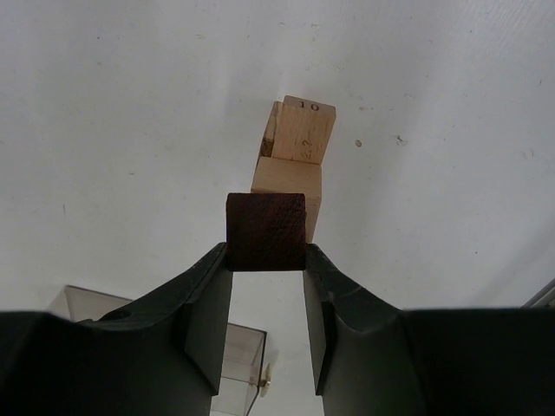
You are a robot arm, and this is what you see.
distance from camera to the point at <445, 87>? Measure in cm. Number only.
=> 20
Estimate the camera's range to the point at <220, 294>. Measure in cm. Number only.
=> 12
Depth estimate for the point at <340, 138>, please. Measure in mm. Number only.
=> 230
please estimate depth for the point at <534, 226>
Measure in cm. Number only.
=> 26
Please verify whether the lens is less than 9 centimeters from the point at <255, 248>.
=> no
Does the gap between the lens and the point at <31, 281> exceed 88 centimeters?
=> no
